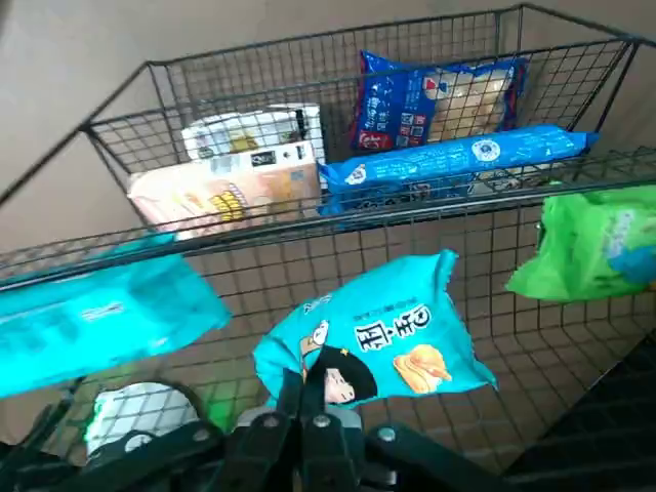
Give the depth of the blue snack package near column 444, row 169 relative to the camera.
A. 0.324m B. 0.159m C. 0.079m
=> A
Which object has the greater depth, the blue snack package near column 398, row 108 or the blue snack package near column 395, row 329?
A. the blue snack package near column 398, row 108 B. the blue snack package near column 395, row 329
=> A
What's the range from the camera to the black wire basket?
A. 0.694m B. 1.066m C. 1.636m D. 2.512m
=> A
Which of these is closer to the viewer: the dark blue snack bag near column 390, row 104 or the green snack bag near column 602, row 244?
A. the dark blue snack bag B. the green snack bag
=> B
